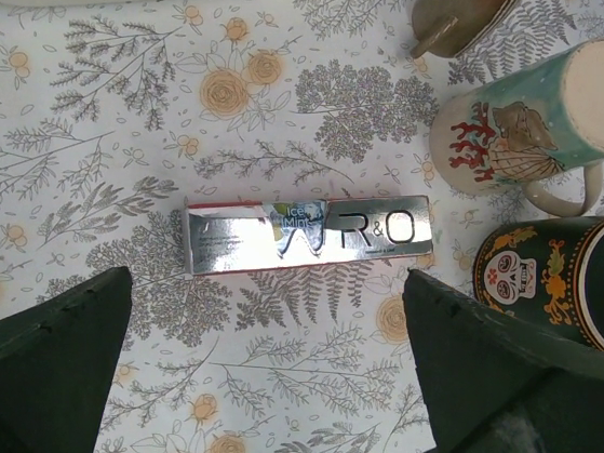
Input: After the wrist spins the camera 180 degrees about its viewing axis, where does the handle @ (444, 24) appear, right or left?
A: right
B: left
Output: B
Input: If the wrist camera were remounted upside down, on which side of the handle would the gripper show up in its photos, left or right?
A: right
B: left
Output: A
